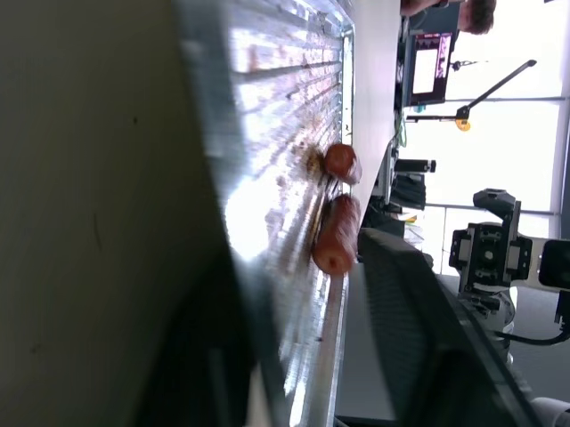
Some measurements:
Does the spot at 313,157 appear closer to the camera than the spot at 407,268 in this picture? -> no
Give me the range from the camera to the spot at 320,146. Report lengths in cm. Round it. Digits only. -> 14
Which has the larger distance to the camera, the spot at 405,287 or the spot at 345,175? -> spot at 345,175
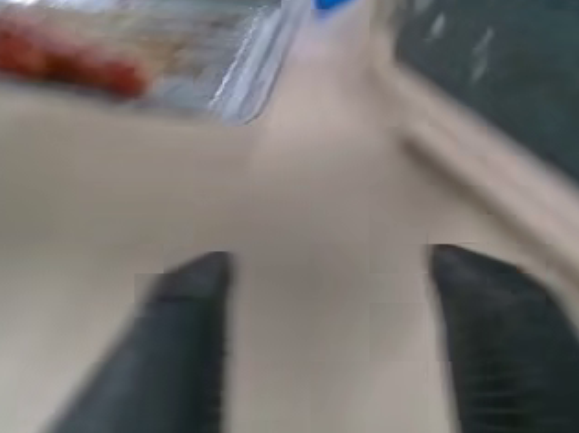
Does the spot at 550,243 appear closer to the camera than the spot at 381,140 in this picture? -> yes
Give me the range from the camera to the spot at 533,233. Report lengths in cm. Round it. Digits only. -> 34
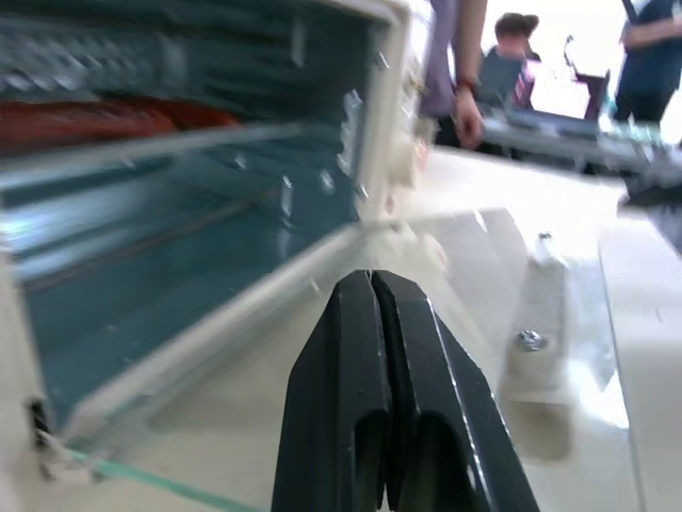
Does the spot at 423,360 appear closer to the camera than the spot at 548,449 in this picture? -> yes
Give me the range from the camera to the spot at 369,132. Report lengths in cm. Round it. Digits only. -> 34
